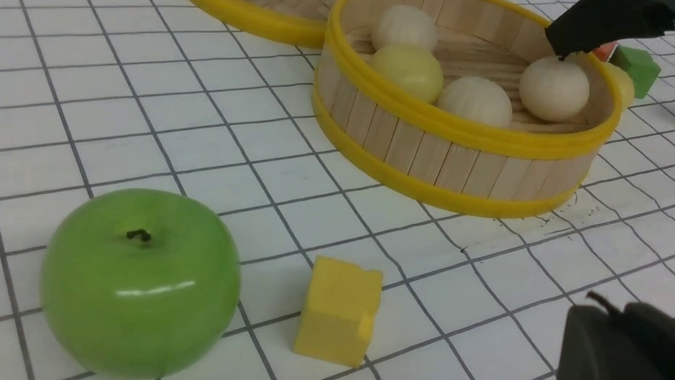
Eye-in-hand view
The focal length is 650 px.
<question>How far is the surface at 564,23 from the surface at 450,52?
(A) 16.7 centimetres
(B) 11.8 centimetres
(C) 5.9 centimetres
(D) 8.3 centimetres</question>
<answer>(B) 11.8 centimetres</answer>
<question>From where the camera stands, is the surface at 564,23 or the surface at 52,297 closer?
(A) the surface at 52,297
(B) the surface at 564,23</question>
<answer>(A) the surface at 52,297</answer>
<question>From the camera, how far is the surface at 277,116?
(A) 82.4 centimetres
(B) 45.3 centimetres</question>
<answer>(B) 45.3 centimetres</answer>
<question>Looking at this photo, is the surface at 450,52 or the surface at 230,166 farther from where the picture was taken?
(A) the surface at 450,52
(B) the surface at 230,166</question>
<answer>(A) the surface at 450,52</answer>
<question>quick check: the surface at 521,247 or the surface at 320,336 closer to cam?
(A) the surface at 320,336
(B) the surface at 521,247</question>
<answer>(A) the surface at 320,336</answer>
